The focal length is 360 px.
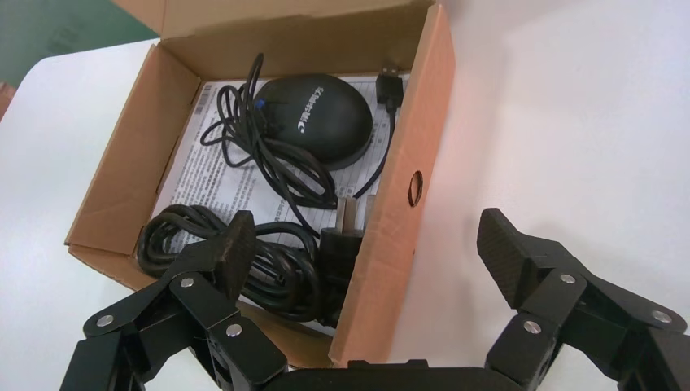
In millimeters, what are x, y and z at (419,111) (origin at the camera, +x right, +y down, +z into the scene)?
(33, -40, 161)

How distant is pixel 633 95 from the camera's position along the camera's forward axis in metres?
0.161

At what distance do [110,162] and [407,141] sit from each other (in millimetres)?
225

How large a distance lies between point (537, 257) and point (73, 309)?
36.8 centimetres

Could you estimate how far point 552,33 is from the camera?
183mm

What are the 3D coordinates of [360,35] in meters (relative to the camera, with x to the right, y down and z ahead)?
(0.008, -0.092, 0.199)

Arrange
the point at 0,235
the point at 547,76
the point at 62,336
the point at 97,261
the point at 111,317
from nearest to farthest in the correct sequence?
the point at 111,317
the point at 547,76
the point at 97,261
the point at 62,336
the point at 0,235

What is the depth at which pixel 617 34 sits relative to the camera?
0.557 ft

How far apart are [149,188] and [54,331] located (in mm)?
165

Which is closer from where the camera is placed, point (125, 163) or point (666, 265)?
point (666, 265)

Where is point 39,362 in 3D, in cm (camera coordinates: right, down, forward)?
(-27.2, 14.4, 31.1)

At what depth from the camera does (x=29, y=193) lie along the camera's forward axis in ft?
1.312

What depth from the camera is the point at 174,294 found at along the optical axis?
0.094 meters

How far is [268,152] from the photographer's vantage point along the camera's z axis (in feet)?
0.666

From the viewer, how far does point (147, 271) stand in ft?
0.784

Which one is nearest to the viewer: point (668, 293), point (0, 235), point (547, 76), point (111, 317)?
point (111, 317)

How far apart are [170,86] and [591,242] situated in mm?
300

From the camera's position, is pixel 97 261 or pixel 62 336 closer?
pixel 97 261

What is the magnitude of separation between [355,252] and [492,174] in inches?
3.14

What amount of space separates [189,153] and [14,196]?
0.297 meters

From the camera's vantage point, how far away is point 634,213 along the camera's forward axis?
15.0cm

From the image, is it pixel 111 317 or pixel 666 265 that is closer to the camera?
pixel 111 317

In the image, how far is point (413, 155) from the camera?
0.539 feet
